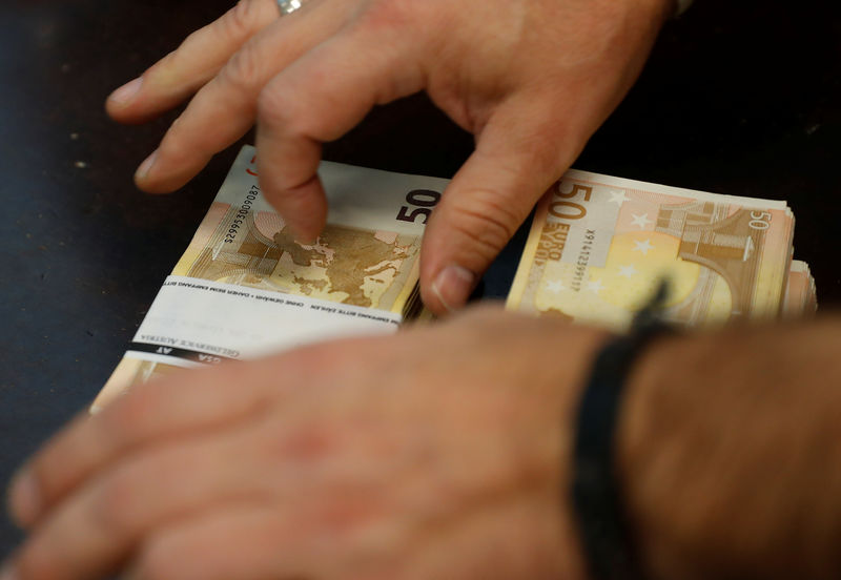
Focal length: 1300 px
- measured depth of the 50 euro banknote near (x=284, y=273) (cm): 39.1
